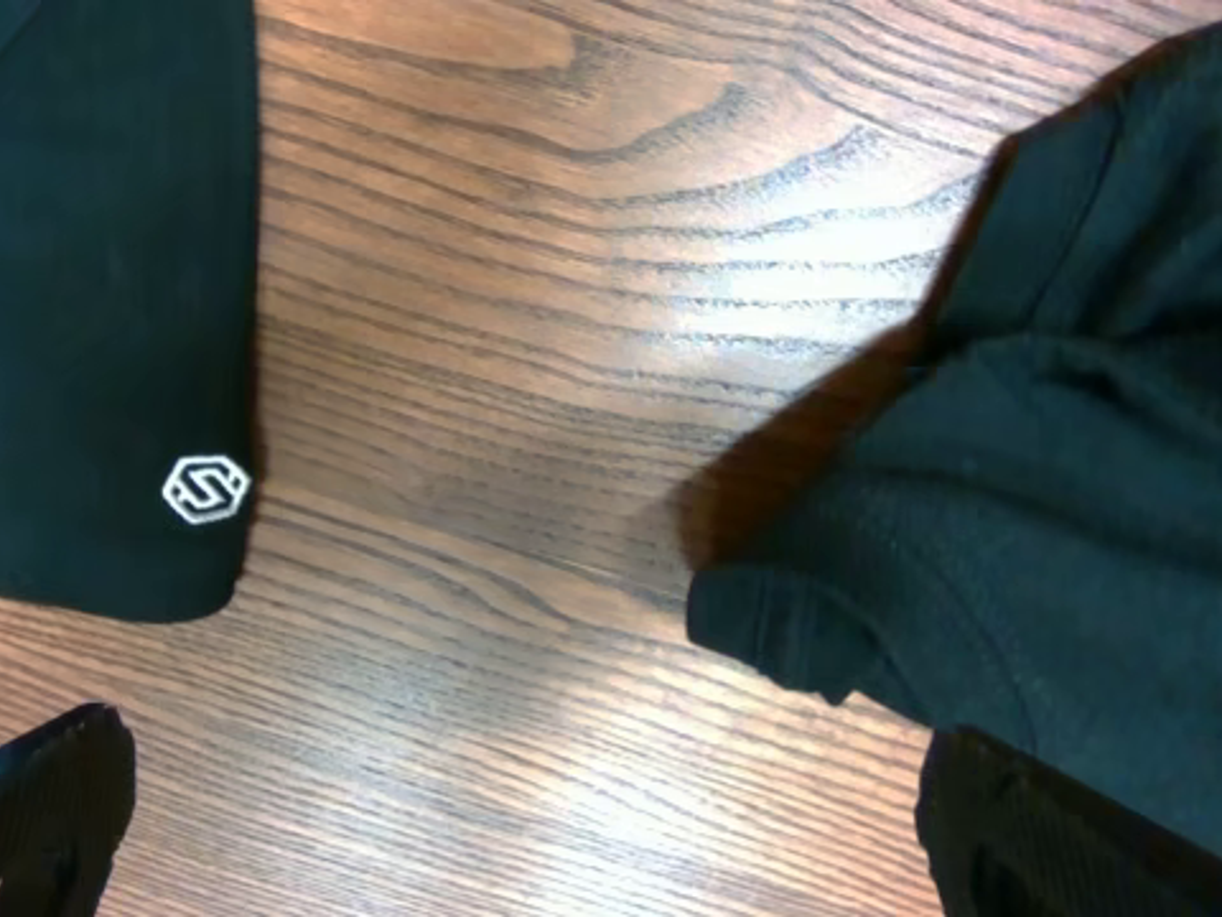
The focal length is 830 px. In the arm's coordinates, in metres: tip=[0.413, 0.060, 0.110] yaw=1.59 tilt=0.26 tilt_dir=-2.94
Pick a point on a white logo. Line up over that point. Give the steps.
White logo: pixel (204, 492)
Where the gripper would land: (553, 505)
Offset right in the picture ≈ -0.084 m
Offset up in the picture ≈ 0.005 m
Picture right, in the arm's axes = (cos(yaw), sin(yaw)) = (cos(1.59), sin(1.59)) = (-0.019, 1.000)
Picture up, in the arm's axes = (-sin(yaw), cos(yaw)) = (-1.000, -0.019)
Move = offset right × picture right + offset up × picture up = -0.084 × (-0.019, 1.000) + 0.005 × (-1.000, -0.019) = (-0.003, -0.084) m
Target = tip + move = (0.413, 0.060) + (-0.003, -0.084) = (0.410, -0.024) m
Length of the move = √((-0.003)² + (-0.084)²) = 0.084 m
Already lined up (within 0.02 m)? 0.084 ≥ 0.02, so no
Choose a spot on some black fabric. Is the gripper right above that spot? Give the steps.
Black fabric: pixel (103, 85)
Where the gripper would land: (553, 505)
Offset right in the picture ≈ -0.105 m
Offset up in the picture ≈ 0.099 m
Picture right, in the arm's axes = (cos(yaw), sin(yaw)) = (cos(1.59), sin(1.59)) = (-0.019, 1.000)
Picture up, in the arm's axes = (-sin(yaw), cos(yaw)) = (-1.000, -0.019)
Move = offset right × picture right + offset up × picture up = -0.105 × (-0.019, 1.000) + 0.099 × (-1.000, -0.019) = (-0.097, -0.107) m
Target = tip + move = (0.413, 0.060) + (-0.097, -0.107) = (0.316, -0.047) m
Length of the move = √((-0.097)² + (-0.107)²) = 0.144 m
Lined up (within 0.02 m)? 0.144 ≥ 0.02, so no
